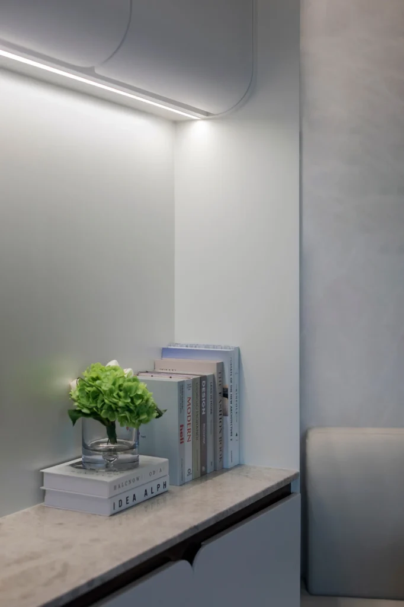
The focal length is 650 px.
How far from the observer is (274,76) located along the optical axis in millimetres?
1611

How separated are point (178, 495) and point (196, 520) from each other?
0.16 meters

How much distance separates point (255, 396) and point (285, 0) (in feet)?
3.21

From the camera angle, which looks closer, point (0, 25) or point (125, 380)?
point (0, 25)

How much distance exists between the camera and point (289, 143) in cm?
159

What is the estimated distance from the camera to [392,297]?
6.19 feet

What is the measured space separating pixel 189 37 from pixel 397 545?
1342mm

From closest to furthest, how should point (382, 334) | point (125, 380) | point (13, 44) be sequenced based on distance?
point (13, 44) → point (125, 380) → point (382, 334)

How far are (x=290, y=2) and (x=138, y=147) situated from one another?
51cm

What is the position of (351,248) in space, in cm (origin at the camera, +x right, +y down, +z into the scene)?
(44, -16, 191)

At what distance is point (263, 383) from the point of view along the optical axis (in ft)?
5.32

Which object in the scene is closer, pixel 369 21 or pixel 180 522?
pixel 180 522

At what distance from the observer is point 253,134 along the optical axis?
5.34 feet

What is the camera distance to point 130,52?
1.25m

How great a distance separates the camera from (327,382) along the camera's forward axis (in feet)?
6.31

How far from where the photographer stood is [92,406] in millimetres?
1290

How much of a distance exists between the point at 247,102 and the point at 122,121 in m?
0.32

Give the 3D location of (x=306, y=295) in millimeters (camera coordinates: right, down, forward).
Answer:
(309, -24, 1934)

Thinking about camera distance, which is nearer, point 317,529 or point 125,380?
point 125,380

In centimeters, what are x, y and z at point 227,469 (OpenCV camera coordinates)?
(6, 40, 158)

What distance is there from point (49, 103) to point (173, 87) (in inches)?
10.5

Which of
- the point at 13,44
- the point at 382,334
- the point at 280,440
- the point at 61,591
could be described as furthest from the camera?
the point at 382,334

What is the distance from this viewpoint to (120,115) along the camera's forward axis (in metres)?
1.55
